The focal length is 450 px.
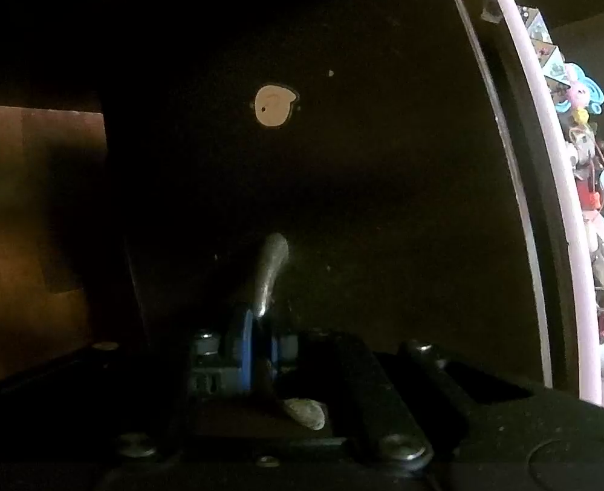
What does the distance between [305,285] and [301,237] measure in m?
0.016

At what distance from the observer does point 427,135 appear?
123 mm

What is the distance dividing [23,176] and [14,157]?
0.022 metres

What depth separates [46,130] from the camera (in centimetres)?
41.8

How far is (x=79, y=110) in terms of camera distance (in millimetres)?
453

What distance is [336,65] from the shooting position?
0.441ft

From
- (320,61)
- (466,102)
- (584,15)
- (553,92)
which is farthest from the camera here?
(584,15)

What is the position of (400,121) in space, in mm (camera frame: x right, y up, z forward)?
(29, 36, 127)

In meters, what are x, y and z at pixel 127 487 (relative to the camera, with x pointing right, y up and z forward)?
(-0.021, -0.031, 0.048)

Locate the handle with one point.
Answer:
(269,270)

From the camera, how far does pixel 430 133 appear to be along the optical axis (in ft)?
0.401

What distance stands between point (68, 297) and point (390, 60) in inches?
15.97

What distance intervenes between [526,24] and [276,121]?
347 millimetres

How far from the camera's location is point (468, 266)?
4.84 inches

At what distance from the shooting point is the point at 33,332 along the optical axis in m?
0.372

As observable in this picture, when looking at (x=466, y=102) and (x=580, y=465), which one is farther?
(x=466, y=102)

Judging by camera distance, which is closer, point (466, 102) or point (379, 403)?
point (379, 403)

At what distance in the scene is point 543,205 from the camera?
0.288 metres
